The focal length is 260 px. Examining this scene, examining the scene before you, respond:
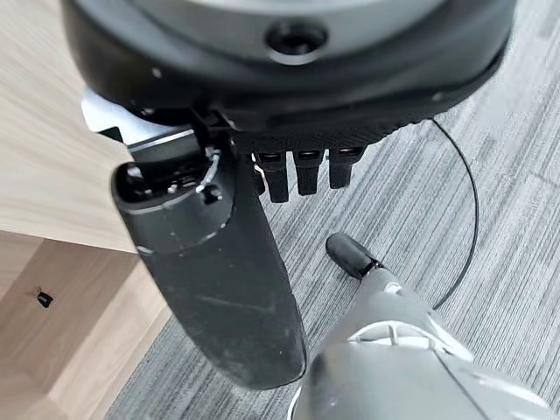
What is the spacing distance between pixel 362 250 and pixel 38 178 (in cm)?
53.4

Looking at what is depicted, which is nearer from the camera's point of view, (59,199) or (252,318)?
(252,318)

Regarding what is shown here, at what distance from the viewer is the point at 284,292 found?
0.085 m

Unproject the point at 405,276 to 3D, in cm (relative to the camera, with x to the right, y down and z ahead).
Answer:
(27.1, 12.0, 56.7)

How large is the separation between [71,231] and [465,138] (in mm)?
755

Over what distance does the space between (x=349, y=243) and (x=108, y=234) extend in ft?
1.471

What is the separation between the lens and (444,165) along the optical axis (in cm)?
60.1

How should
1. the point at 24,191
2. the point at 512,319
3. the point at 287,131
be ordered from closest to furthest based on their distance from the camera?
the point at 287,131, the point at 24,191, the point at 512,319

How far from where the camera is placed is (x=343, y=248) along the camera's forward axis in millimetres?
581

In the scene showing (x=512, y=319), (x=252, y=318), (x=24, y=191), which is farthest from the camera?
(x=512, y=319)

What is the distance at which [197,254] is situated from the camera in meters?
0.064

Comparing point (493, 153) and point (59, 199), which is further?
point (493, 153)

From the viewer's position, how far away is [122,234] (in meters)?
0.361

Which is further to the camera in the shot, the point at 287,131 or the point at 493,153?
the point at 493,153

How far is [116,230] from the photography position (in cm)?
34.9

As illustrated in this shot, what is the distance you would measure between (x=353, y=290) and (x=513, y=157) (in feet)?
1.509

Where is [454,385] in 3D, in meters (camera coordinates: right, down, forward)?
(0.094, 0.088, 0.141)

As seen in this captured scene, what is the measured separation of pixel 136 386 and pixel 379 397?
65.7cm

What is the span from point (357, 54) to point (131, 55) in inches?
1.40

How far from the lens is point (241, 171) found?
67 mm

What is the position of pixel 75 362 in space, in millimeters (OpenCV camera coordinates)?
(-418, 293, 548)

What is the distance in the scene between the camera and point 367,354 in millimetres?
163

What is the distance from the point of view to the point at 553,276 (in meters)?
0.530
